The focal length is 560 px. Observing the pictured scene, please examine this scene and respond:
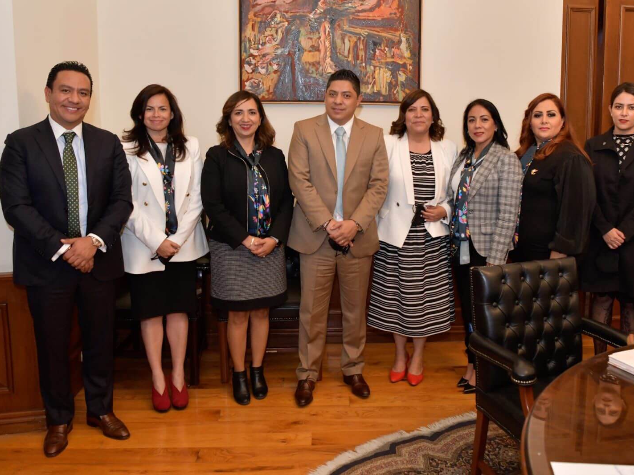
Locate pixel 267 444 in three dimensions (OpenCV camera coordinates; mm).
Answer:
(-225, 956, 2586)

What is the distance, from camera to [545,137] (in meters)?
2.94

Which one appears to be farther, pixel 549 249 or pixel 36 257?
pixel 549 249

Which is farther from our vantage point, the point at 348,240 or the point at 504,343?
the point at 348,240

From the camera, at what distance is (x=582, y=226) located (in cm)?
275

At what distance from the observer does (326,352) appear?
12.5ft

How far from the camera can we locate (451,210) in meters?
3.11

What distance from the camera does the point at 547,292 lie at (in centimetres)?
215

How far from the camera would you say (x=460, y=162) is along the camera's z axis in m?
3.11

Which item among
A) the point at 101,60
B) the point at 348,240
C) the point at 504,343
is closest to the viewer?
the point at 504,343

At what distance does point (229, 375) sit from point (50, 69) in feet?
6.43

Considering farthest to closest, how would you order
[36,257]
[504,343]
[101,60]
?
[101,60] > [36,257] > [504,343]

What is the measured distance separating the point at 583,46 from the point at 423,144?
72.2 inches

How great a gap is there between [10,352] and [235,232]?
1220 mm

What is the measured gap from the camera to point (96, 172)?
8.19ft

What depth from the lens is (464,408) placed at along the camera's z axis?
9.61 ft

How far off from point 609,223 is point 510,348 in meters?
1.53

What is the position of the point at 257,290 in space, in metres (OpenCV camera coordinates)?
(-0.31, 0.28, 2.92)

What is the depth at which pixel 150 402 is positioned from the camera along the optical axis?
10.0 feet

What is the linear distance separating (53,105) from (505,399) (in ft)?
7.18

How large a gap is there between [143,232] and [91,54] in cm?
153

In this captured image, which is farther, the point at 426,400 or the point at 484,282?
the point at 426,400

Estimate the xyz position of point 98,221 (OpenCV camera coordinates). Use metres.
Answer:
(-0.98, -0.07, 2.53)
